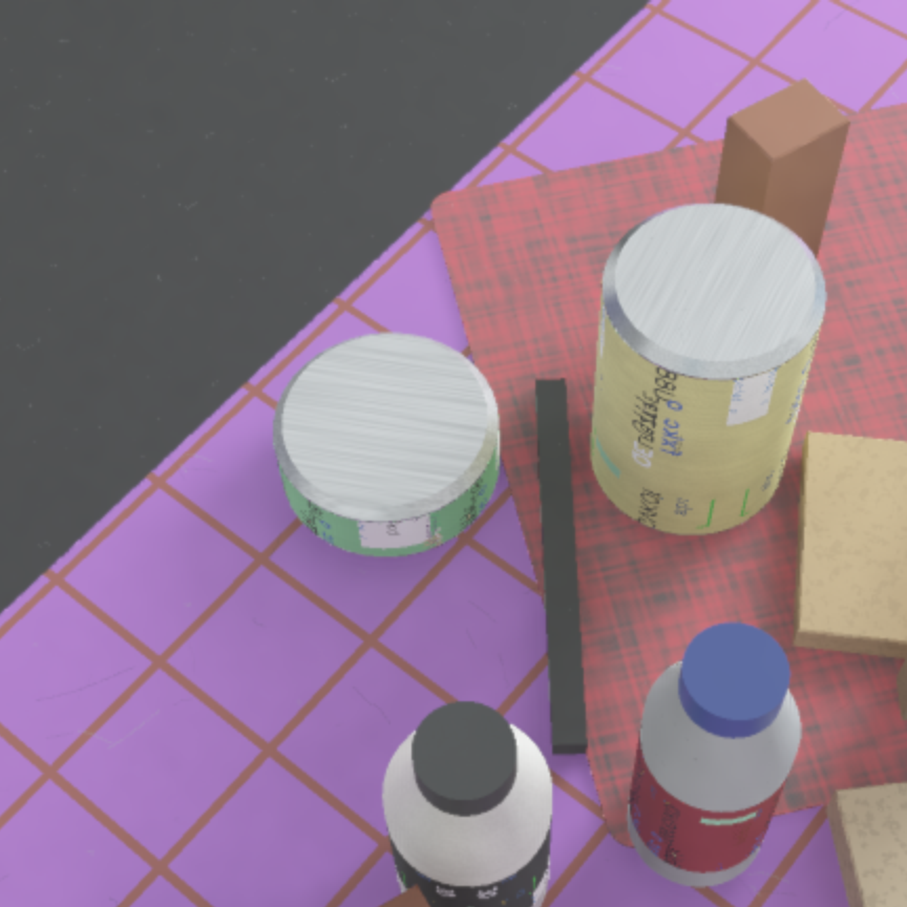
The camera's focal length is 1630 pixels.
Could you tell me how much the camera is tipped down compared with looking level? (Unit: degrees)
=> 57°
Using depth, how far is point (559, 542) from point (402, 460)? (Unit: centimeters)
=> 7 cm
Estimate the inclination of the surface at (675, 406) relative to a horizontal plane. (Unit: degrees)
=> 90°
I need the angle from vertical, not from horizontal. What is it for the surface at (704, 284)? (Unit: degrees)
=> 90°
